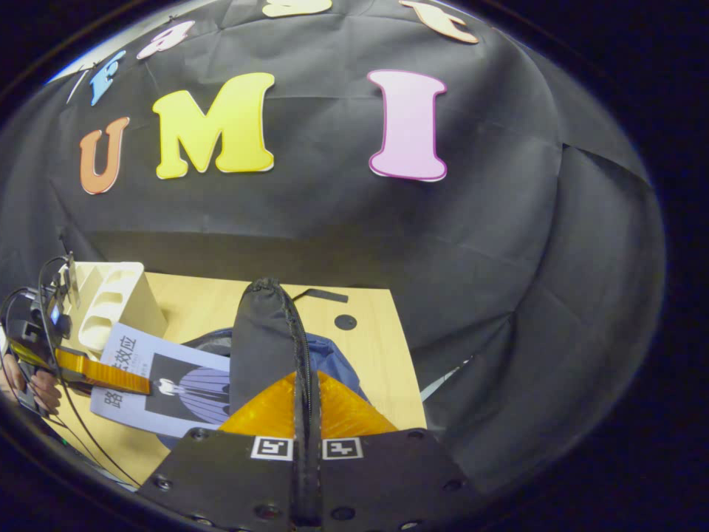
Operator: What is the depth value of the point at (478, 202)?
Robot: 54.4 cm
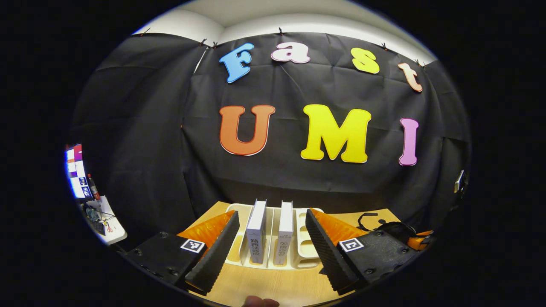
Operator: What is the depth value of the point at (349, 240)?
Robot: 6.2 cm
